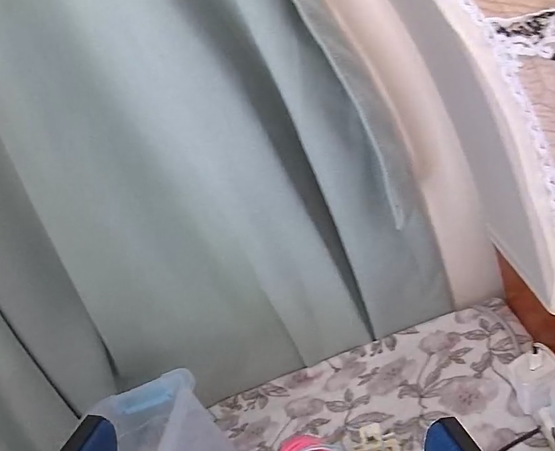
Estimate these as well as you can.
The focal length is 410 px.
Am I right that pixel column 183, row 6 is closer to the camera than pixel column 270, row 275, or not?
A) No B) Yes
B
Compute the depth of pixel column 330, row 279 in camera coordinates.
A) 53.4 cm B) 99.9 cm C) 186.8 cm D) 349.4 cm
A
How far does pixel column 537, row 46 lie from the point of view of this shot?
A) 27.5 cm B) 44.1 cm
A
the camera and pixel column 51, row 171 more than 20 cm apart?
A) Yes B) No
A
